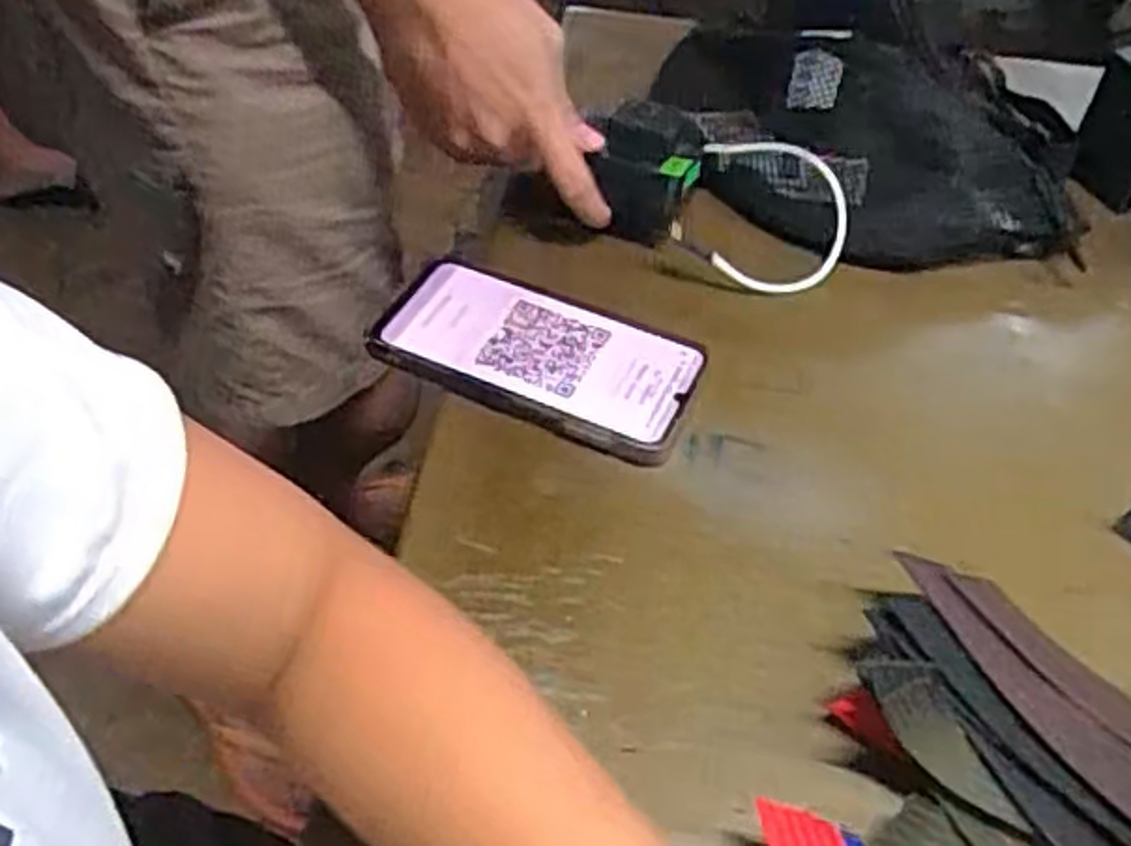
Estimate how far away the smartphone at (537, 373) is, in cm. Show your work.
Opposite edges: (391, 304), (685, 411)
Real size parallel to the image plane ~ 15.5 cm
Size in the image = sqrt((685 - 391)**2 + (411 - 304)**2) = 313 px
Focal length ~ 1070 px
Depth = focal length * real size / size in the image = 1070 * 15.5 / 313 = 53.0 cm
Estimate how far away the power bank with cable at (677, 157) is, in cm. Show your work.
Opposite edges: (587, 162), (846, 240)
Real size parallel to the image plane ~ 15.1 cm
Size in the image = sqrt((846 - 587)**2 + (240 - 162)**2) = 270 px
Depth = focal length * real size / size in the image = 1070 * 15.1 / 270 = 59.8 cm
